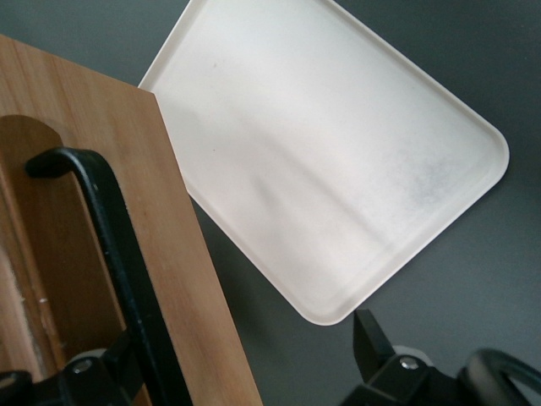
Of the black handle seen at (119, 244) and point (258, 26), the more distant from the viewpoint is point (258, 26).
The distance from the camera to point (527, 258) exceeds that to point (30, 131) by 15.4cm.
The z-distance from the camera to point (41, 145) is 14.4cm.
